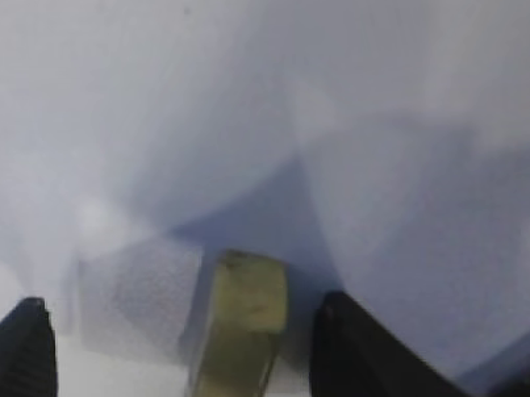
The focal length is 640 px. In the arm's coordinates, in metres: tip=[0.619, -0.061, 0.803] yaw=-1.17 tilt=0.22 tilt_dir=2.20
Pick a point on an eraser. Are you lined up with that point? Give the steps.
Eraser: pixel (233, 363)
Where the gripper would land: (184, 301)
Gap right in the image ≈ 0.012 m
Gap up in the image ≈ 0.006 m (as if seen from straight overhead; perspective puts the point's pixel below the landing spot)
Image right, in the arm's axes = (cos(yaw), sin(yaw)) = (cos(-1.17), sin(-1.17)) = (0.390, -0.921)
Image up, in the arm's axes = (-sin(yaw), cos(yaw)) = (0.921, 0.390)
Move = gap right · image right + gap up · image up = 0.012 · (0.390, -0.921) + 0.006 · (0.921, 0.390) = (0.010, -0.009) m
New position = tip + move = (0.619, -0.061) + (0.010, -0.009) = (0.629, -0.070) m
Distance to move = √(0.010² + (-0.009)²) = 0.013 m
Lined up (within 0.02 m)? 0.013 < 0.02, so yes
